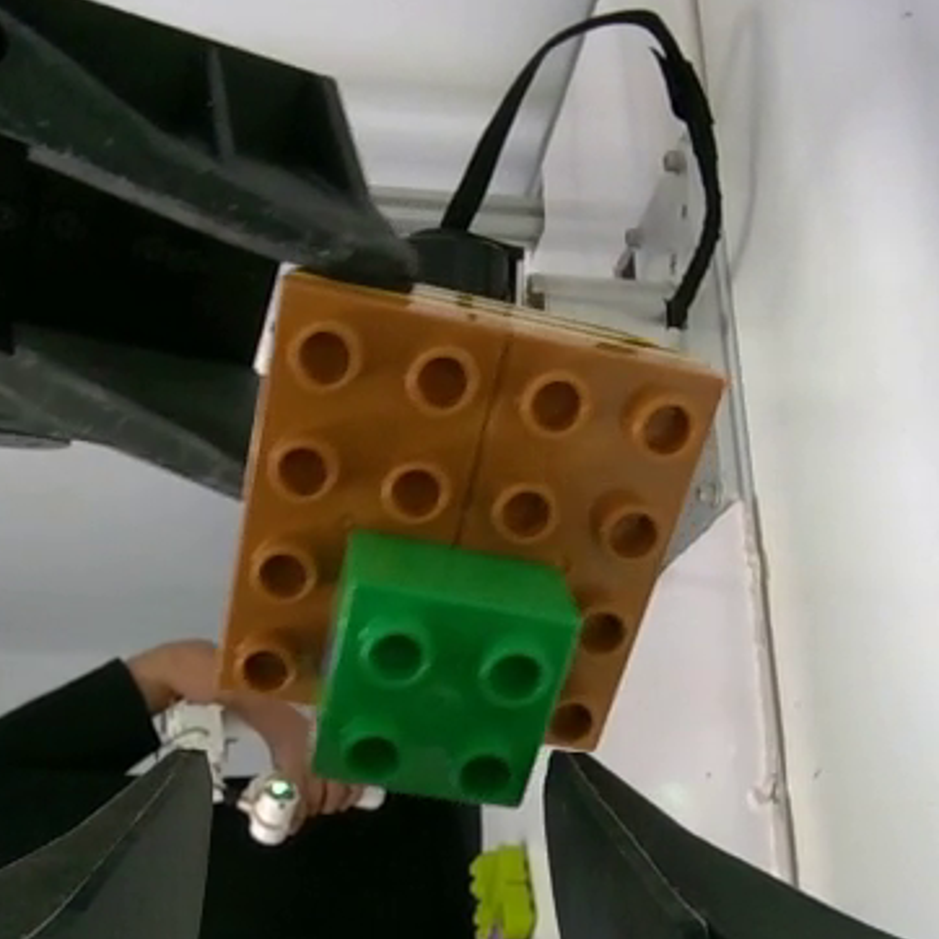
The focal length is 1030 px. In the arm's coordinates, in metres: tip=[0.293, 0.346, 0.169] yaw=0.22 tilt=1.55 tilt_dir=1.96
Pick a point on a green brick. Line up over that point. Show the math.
Green brick: at (444, 660)
Where the gripper would land: right of the picture
Error right in the picture ≈ 0.022 m (as if seen from straight overhead; perspective puts the point's pixel left of the landing spot)
Error up in the picture ≈ 0.006 m
Picture right, in the arm's axes = (cos(yaw), sin(yaw)) = (cos(0.22), sin(0.22)) = (0.976, 0.218)
Picture up, in the arm's axes = (-sin(yaw), cos(yaw)) = (-0.218, 0.976)
Move = error right × picture right + error up × picture up = 0.022 × (0.976, 0.218) + 0.006 × (-0.218, 0.976) = (0.020, 0.011) m
Target = tip + move = (0.293, 0.346) + (0.020, 0.011) = (0.313, 0.357) m
Distance to move = √(0.020² + 0.011²) = 0.023 m
Lined up already (within 0.02 m)? 0.023 ≥ 0.02, so no
